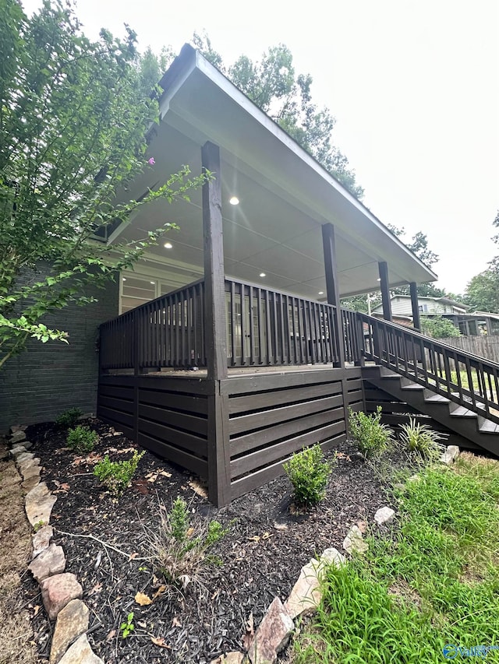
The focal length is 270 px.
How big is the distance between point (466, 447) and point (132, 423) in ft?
15.2

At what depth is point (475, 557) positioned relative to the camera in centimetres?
186

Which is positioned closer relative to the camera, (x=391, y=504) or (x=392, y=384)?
(x=391, y=504)

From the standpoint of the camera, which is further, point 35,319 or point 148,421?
point 148,421

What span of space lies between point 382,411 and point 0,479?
514 cm

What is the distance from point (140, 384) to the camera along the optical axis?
3.74 m

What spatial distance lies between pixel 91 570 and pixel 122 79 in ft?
11.9

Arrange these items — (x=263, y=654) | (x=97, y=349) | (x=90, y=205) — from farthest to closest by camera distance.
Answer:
(x=97, y=349)
(x=90, y=205)
(x=263, y=654)

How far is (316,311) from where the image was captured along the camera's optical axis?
412 cm

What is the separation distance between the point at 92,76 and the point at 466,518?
15.0 ft

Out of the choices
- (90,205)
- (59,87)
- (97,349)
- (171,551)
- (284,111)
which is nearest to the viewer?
(171,551)

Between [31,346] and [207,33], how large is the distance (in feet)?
53.2

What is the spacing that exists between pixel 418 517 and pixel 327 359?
2267mm

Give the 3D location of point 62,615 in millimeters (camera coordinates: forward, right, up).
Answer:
(1368, -929, -1412)

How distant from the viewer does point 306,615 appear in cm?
145

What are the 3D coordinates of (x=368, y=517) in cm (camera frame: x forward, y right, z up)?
(226, 98, -152)

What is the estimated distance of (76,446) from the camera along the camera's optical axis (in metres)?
3.42

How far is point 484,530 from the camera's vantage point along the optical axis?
2057 millimetres

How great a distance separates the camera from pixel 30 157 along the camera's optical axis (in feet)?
6.99

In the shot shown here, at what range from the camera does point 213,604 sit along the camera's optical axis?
147 cm

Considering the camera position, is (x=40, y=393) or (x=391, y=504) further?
(x=40, y=393)

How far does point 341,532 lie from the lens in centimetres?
205

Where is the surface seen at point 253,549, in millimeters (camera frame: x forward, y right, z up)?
(1874, 24, -1483)
